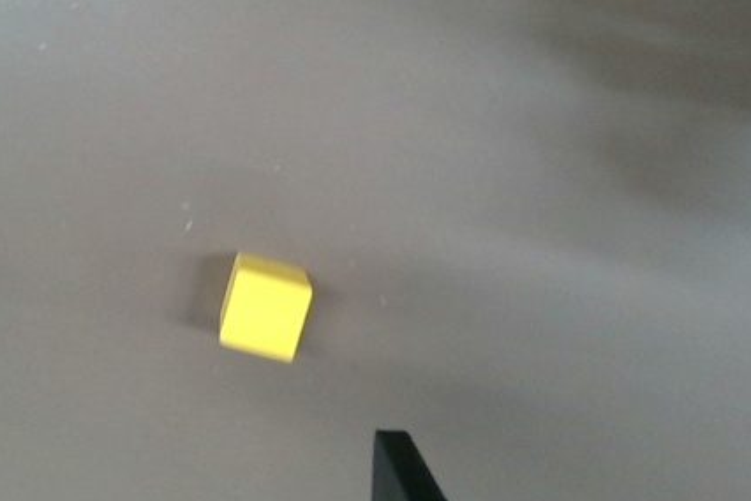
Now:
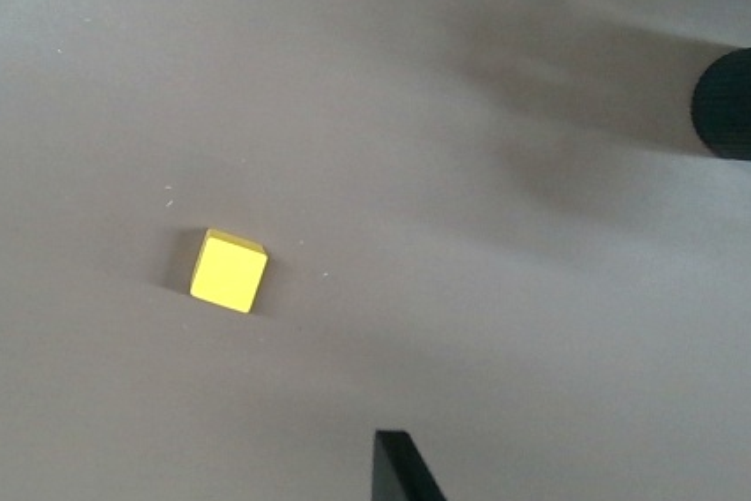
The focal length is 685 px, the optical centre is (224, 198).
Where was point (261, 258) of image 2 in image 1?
[305, 292]
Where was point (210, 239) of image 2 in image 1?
[240, 270]
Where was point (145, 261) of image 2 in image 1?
[163, 296]
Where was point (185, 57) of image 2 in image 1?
[198, 44]
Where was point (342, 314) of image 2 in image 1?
[406, 348]
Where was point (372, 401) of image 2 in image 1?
[446, 448]
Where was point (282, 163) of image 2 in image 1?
[325, 168]
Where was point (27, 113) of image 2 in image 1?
[9, 125]
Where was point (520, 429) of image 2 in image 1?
[629, 474]
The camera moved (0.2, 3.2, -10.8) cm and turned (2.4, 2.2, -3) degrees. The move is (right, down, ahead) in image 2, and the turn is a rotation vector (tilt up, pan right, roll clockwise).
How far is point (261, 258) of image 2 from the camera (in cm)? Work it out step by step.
Same point in image 1: (305, 292)
Lens distortion: small
With the camera's turn undone = (305, 292) rotated by (-2.4, -2.2, 3) degrees = (273, 324)
Parallax in y = 324 - 258 = 66 px
Pixels from centre = 324 - 198 = 126 px
Depth = (focal length · move down - pixels from centre · move ahead) / parallax = (685 · 3.2 - 126 · (-10.8)) / 66 = (2192 - (-1360.8)) / 66 = 3552.8 / 66 = 53.8 cm
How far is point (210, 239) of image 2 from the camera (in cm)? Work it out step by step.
Same point in image 1: (240, 270)
Lens distortion: small
With the camera's turn undone = (240, 270) rotated by (-2.4, -2.2, 3) degrees = (209, 299)
Parallax in y = 299 - 239 = 60 px
Pixels from centre = 299 - 198 = 101 px
Depth = (focal length · move down - pixels from centre · move ahead) / parallax = (685 · 3.2 - 101 · (-10.8)) / 60 = (2192 - (-1090.8)) / 60 = 3282.8 / 60 = 54.7 cm
